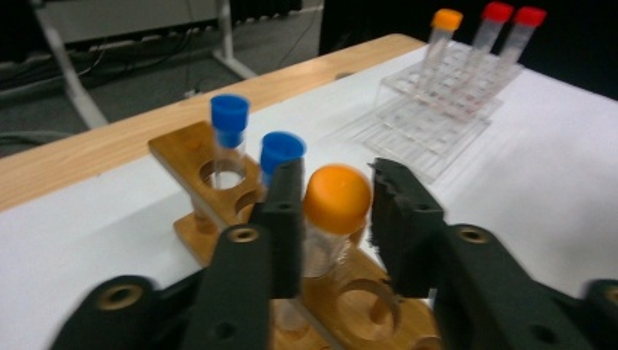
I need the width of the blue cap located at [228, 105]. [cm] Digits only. 1.5
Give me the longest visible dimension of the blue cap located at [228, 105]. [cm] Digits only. 2.3
